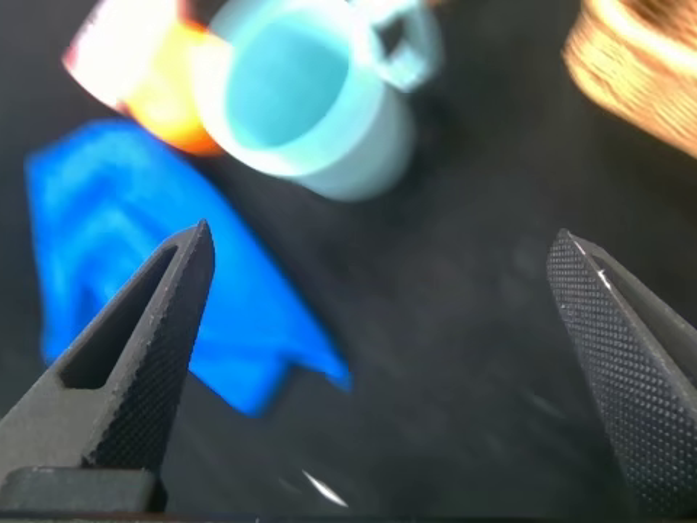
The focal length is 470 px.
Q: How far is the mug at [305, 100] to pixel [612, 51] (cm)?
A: about 14.1 centimeters
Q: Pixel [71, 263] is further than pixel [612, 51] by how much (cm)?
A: about 11.2 centimeters
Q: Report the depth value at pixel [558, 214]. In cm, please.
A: about 24.8 centimeters
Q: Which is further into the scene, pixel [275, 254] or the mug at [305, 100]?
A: pixel [275, 254]
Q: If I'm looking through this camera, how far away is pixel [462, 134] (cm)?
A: about 26.6 centimeters
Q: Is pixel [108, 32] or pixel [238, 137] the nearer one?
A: pixel [238, 137]
